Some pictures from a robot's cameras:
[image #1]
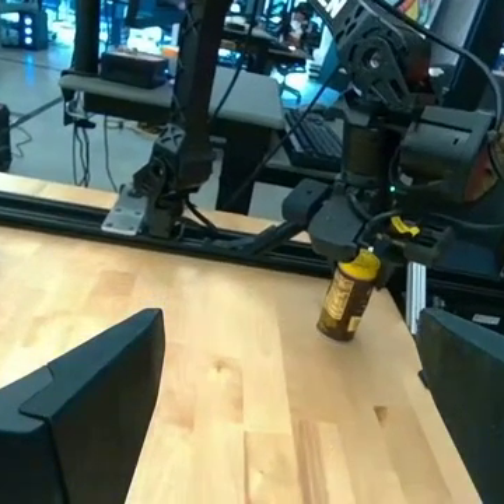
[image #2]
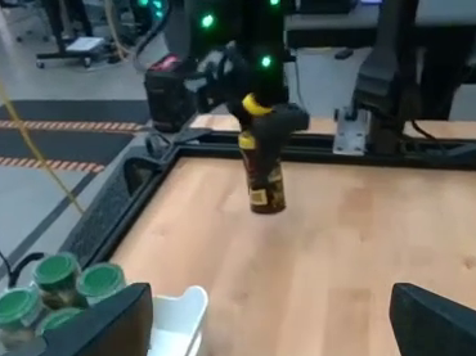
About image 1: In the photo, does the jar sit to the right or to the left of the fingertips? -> Right.
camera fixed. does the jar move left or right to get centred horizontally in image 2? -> Right.
